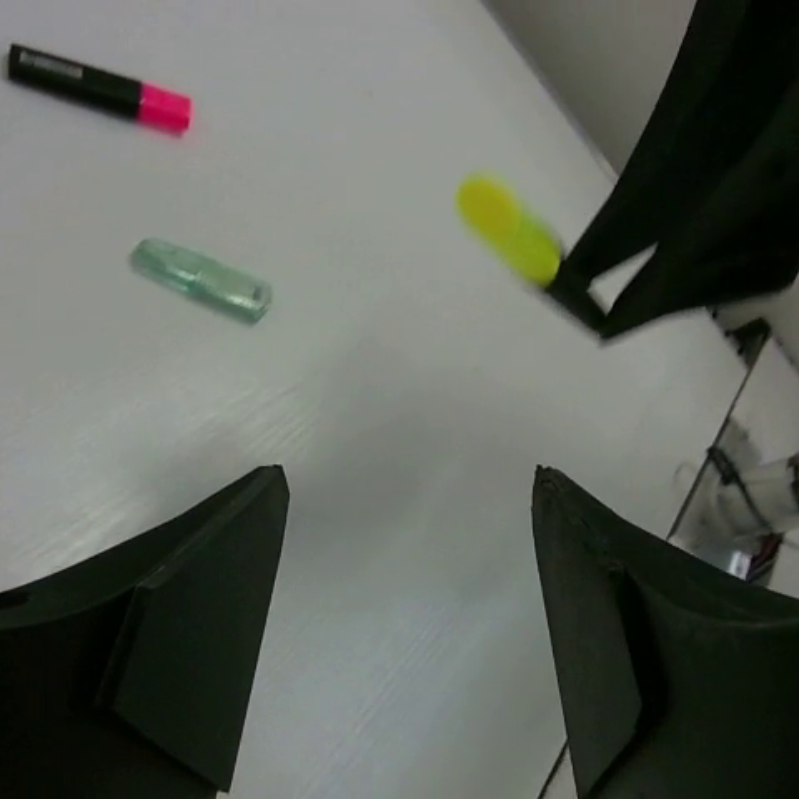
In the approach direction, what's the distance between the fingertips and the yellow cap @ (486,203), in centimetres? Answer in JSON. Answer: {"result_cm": 7.6}
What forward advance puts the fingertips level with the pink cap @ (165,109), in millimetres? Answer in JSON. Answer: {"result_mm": 342}
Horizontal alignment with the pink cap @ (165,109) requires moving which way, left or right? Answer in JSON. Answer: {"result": "left"}
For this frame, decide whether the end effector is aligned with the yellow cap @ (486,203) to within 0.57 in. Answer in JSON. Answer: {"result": false}
